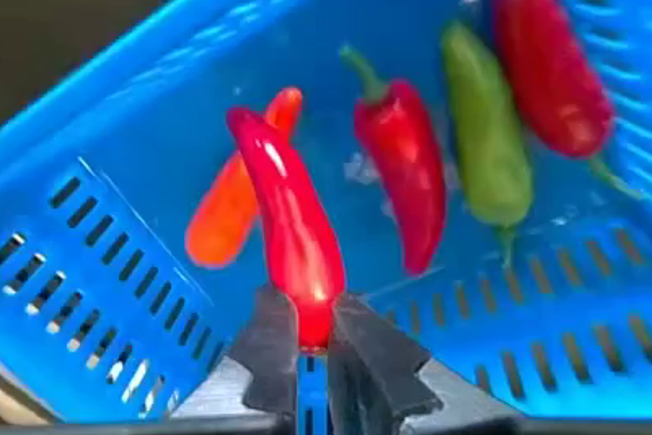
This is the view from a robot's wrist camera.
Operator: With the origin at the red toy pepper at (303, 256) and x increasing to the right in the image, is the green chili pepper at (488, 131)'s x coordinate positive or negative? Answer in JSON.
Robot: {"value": "positive"}
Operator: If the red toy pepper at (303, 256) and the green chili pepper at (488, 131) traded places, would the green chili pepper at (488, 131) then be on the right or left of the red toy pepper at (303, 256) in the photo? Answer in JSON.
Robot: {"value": "left"}
